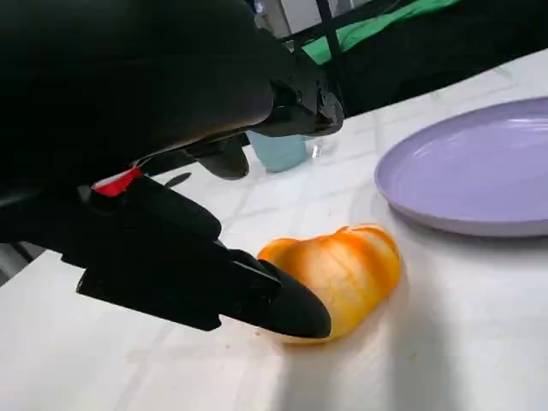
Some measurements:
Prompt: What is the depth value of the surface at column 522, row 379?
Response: about 5.6 inches

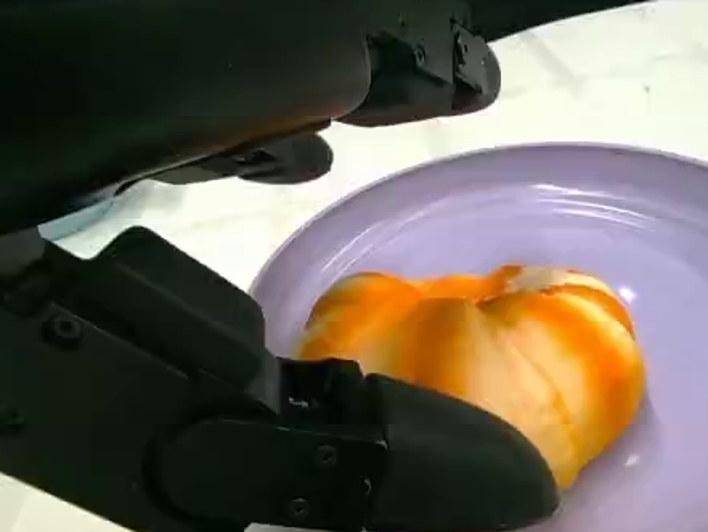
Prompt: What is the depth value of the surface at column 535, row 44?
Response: about 17.5 inches

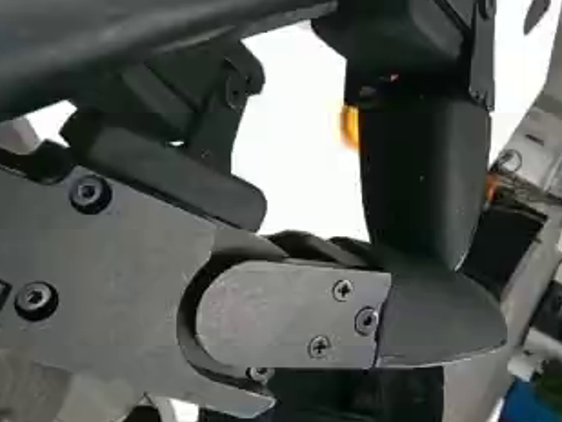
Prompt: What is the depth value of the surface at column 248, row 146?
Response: about 14.4 inches

